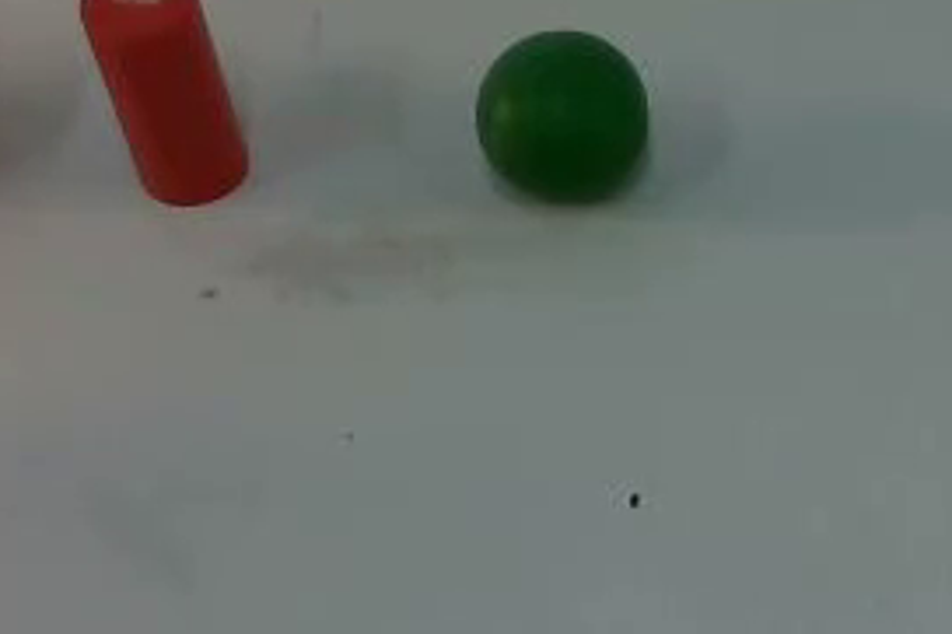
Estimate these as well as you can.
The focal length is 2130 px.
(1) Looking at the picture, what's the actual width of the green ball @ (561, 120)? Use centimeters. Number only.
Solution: 4.2
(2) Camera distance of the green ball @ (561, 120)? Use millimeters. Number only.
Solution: 533
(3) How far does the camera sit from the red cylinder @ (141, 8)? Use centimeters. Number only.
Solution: 52.4
